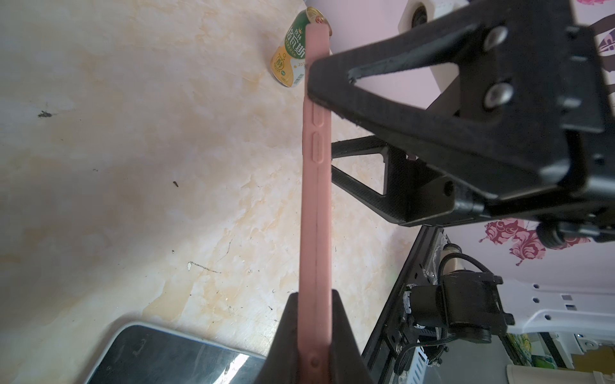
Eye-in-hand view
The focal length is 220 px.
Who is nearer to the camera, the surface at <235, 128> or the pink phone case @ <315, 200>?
the pink phone case @ <315, 200>
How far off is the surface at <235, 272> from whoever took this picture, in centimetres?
~24.7 cm
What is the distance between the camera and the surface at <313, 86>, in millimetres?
~85 mm
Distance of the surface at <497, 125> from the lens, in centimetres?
~6.6 cm
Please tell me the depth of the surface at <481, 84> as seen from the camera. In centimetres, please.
~7.8 cm
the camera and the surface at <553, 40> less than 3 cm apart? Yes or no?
no
